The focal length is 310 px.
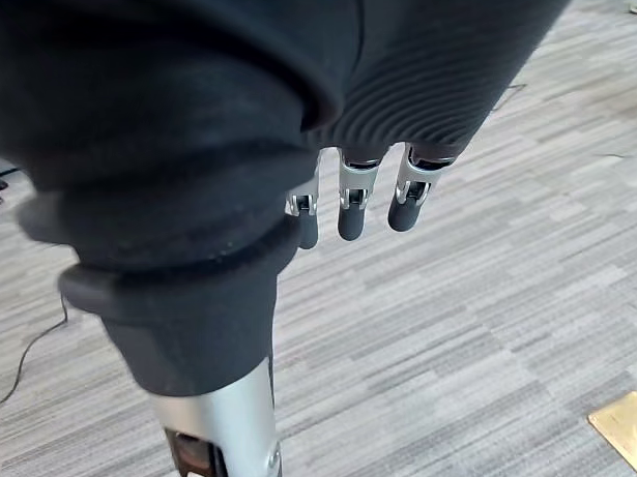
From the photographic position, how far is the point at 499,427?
21.22 inches

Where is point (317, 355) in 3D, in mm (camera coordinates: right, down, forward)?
(-3, 259, 685)

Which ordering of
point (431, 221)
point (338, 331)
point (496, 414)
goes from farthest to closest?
point (431, 221) > point (338, 331) > point (496, 414)

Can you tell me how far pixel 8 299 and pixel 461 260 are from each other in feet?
4.567

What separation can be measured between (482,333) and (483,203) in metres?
0.456

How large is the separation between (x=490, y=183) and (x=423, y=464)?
847 millimetres

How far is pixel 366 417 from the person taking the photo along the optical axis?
580 millimetres

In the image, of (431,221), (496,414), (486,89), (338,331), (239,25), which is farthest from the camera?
(431,221)

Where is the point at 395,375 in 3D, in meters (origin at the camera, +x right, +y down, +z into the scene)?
(0.155, 0.277, 0.630)

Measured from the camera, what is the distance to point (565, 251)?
79.4cm

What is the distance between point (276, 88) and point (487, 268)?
861mm

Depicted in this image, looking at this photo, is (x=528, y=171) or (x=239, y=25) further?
(x=528, y=171)

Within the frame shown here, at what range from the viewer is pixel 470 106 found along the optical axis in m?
0.069

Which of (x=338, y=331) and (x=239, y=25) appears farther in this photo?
(x=338, y=331)

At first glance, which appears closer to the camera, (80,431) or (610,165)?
(80,431)

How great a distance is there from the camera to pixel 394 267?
0.835 meters

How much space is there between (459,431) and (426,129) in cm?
63.4

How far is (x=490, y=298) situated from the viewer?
727 millimetres

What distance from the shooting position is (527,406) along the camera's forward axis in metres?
0.556

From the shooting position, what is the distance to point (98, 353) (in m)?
0.770

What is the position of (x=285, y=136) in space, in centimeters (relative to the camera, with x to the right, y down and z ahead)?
(-0.6, -1.7, 5.3)

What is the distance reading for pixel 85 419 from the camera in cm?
65.1

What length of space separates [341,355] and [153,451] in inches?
16.38
